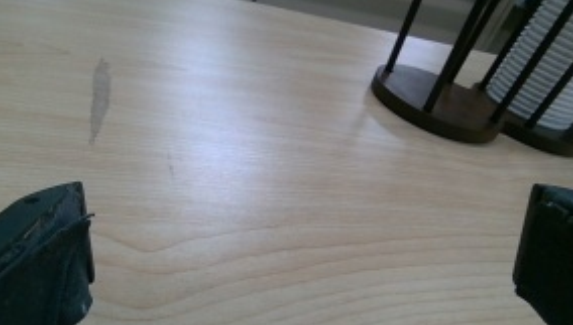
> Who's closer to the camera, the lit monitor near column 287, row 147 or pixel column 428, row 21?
I can't find the lit monitor in this picture.
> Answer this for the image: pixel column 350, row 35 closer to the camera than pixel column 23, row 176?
Nope.
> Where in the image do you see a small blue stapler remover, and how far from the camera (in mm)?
This photo doesn't show any small blue stapler remover.
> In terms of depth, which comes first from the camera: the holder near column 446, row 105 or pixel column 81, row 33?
Pixel column 81, row 33.
